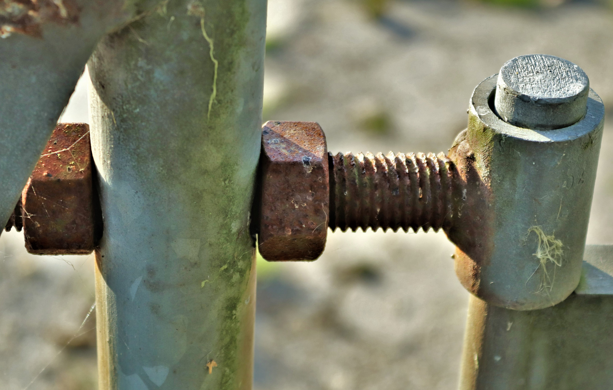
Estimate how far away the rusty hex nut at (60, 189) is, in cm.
43.5
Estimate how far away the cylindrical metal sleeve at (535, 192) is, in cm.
45.1
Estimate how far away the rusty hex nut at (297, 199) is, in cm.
44.4
